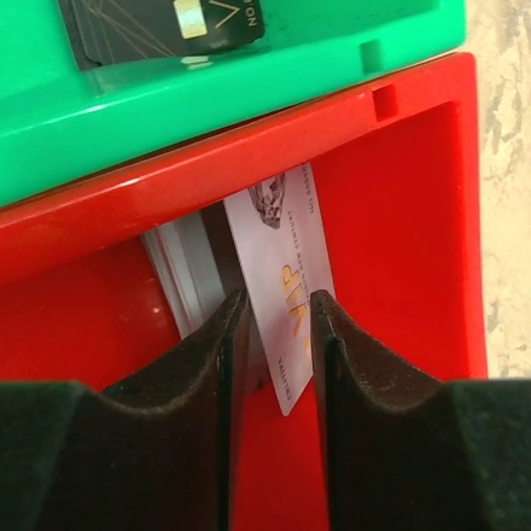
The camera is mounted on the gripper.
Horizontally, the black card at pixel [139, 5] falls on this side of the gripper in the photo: left
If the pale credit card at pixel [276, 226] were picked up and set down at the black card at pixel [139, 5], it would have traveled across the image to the left.
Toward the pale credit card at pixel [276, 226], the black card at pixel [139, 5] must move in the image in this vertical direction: down.
